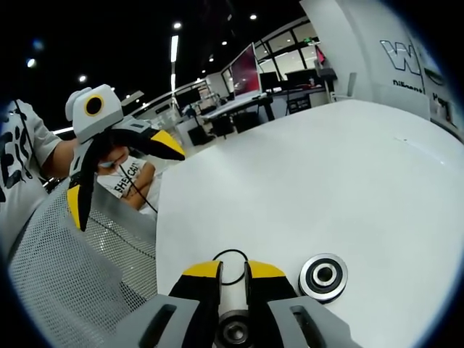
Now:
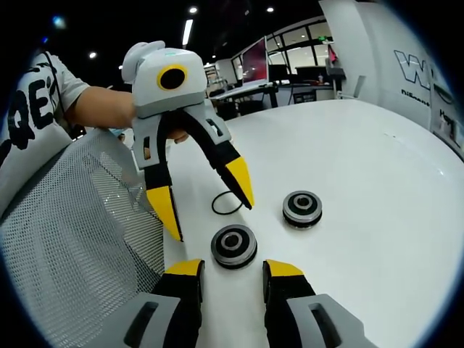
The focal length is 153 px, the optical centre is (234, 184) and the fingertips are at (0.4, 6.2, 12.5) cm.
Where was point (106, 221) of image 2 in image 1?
[100, 273]
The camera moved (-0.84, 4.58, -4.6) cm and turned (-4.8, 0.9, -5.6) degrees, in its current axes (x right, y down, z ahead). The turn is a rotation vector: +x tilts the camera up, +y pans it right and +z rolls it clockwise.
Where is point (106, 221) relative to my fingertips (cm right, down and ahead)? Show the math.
In image 1: (100, 273)
Lens distortion: too large to triangulate
Depth ≈ 17.8 cm
Right of the camera ≈ -20.5 cm
Down from the camera ≈ 5.9 cm
From the fingertips = (right, down, depth) − fingertips = (-20.5, 5.9, 17.8) − (0.4, 6.2, 12.5) = (-20.9, -0.3, 5.3) cm
Between the fingers? no
